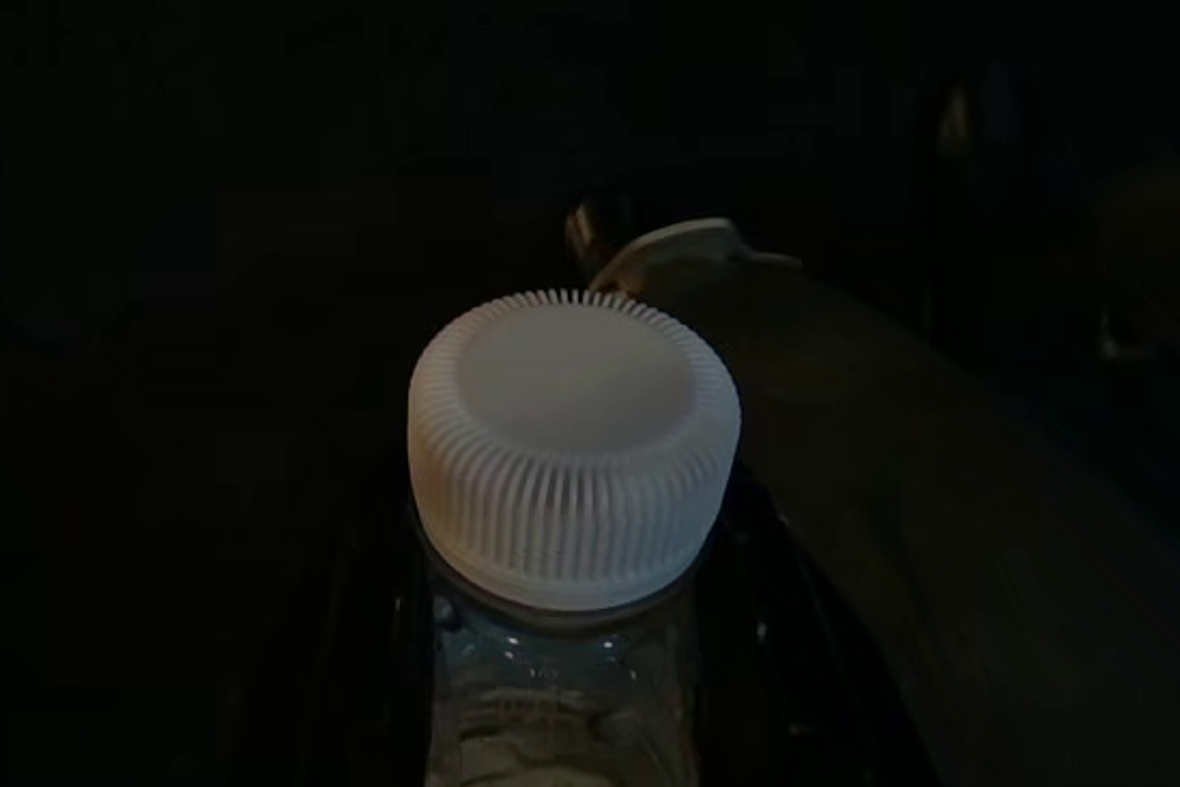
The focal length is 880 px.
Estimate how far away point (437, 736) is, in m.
0.08
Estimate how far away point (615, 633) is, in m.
0.07
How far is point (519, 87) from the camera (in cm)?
53.7
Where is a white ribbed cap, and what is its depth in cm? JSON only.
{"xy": [574, 418], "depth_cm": 7.3}
